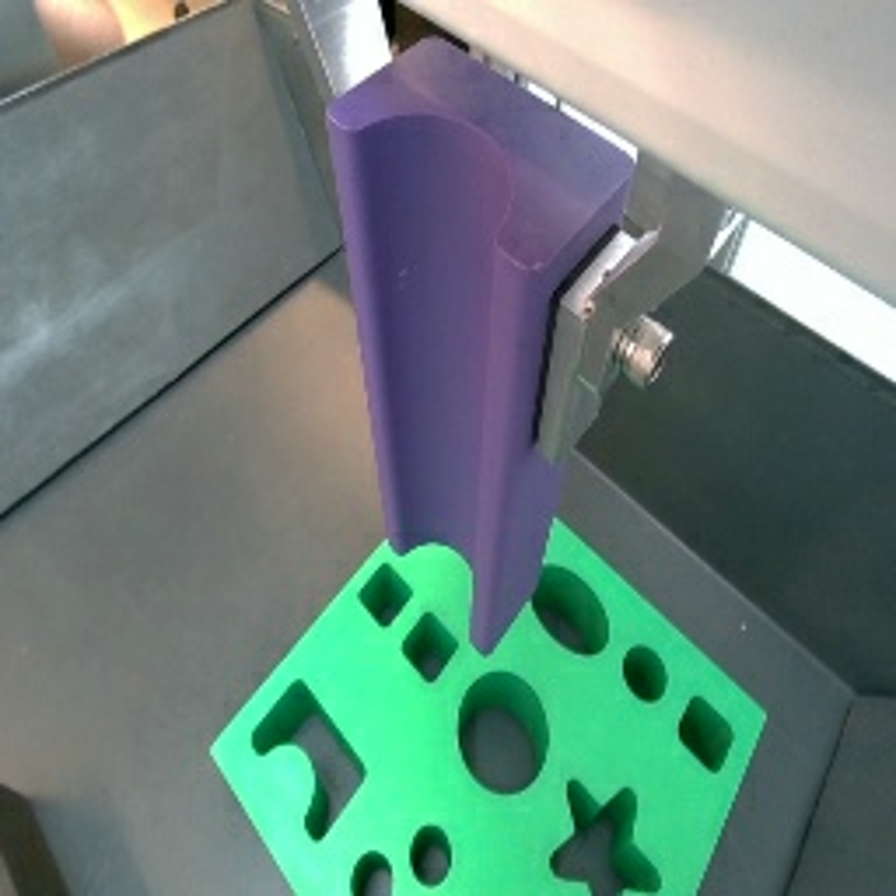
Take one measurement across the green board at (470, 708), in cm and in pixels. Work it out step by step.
True size ~ 29.9 cm
Endpoints: (243, 708), (757, 708)
Apparent size = 757 - 243 = 514 px
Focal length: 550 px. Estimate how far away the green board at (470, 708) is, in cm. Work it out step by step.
Depth = focal length * true size / apparent size = 550 * 29.9 / 514 = 32.0 cm
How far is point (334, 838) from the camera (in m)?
0.283
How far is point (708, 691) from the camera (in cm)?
32.0
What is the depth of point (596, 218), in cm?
10.4
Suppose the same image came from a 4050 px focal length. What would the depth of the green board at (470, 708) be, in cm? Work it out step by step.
Depth = focal length * true size / apparent size = 4050 * 29.9 / 514 = 235.6 cm
